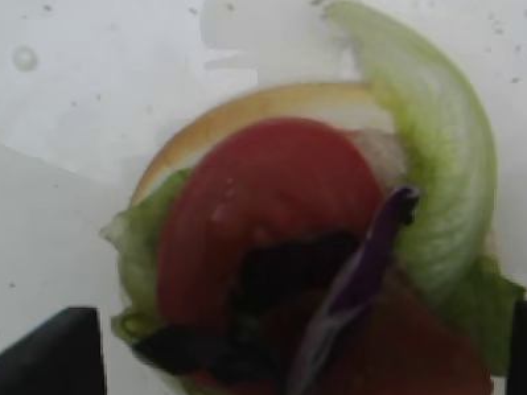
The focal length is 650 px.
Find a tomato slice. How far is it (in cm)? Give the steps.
Pixel: (284, 179)
Opposite edges: (159, 276), (353, 146)
Size in the image = √((353 − 159)² + (276 − 146)²) = 234 px
Real size ≈ 5.0 cm
Distance = focal length × real size ÷ size in the image = 650 × 5.0 ÷ 234 = 13.9 cm
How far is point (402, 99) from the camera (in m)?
0.141
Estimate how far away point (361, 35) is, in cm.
14.4
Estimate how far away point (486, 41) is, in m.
0.156
